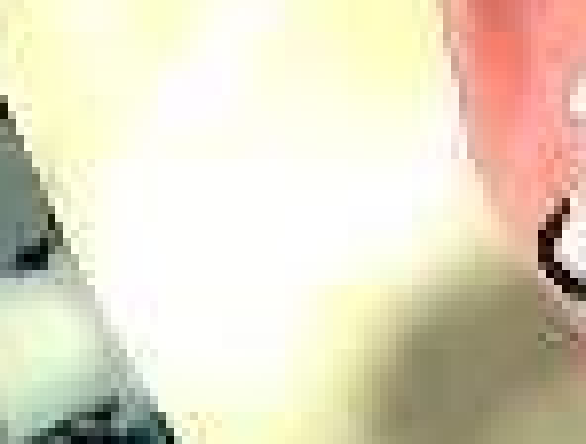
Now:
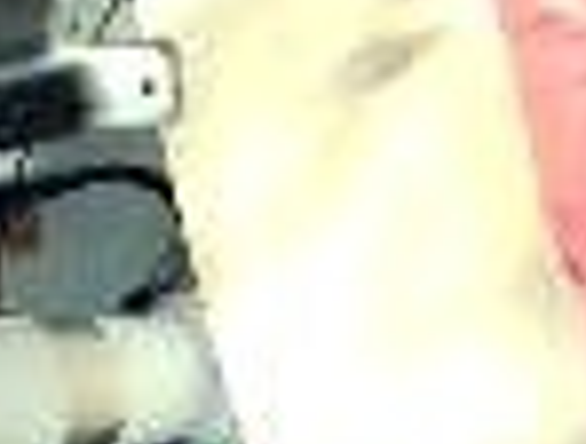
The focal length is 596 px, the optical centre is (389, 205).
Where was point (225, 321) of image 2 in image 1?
[98, 262]
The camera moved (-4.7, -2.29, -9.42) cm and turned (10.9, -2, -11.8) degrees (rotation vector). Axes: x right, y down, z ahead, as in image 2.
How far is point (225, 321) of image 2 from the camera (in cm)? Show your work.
Same point in image 1: (98, 262)
Lens distortion: too large to triangulate
Estimated depth ≈ 40.7 cm
